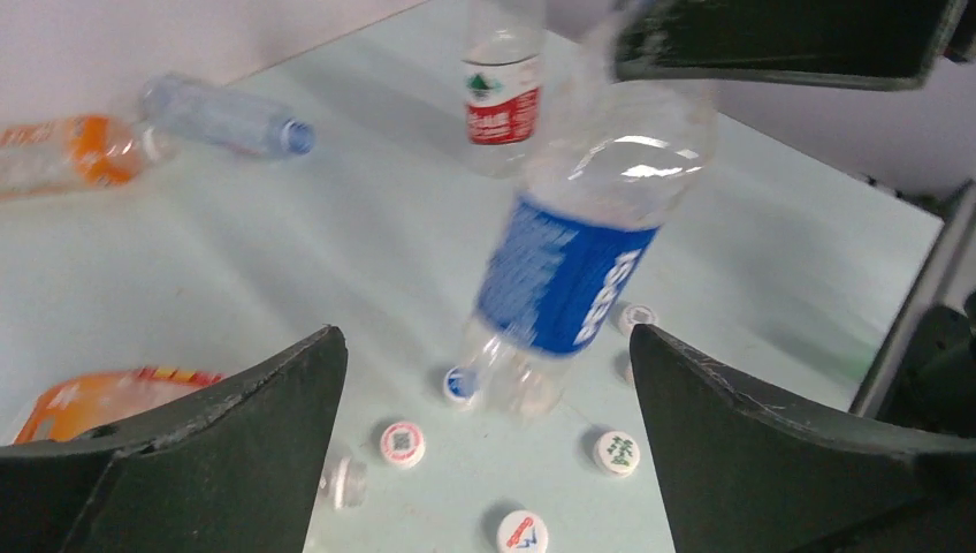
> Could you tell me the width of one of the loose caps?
32 millimetres.
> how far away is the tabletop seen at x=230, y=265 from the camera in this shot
427 millimetres.
